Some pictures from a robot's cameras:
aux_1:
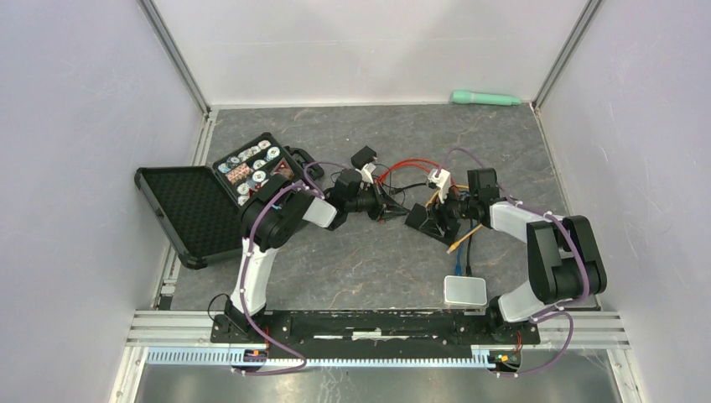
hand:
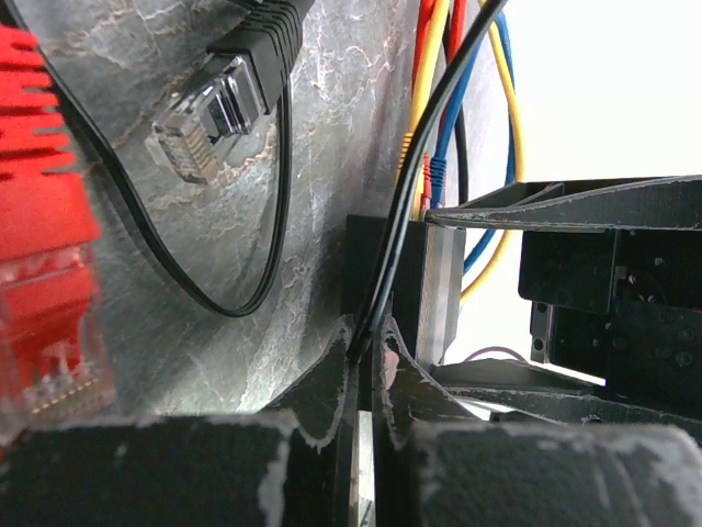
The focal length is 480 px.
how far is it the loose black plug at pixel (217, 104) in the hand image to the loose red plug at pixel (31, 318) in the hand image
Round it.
Roughly 0.04 m

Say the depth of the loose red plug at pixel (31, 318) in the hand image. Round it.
Roughly 0.06 m

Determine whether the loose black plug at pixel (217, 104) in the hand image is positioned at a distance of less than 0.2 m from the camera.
Yes

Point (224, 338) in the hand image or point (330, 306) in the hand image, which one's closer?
Point (224, 338) in the hand image

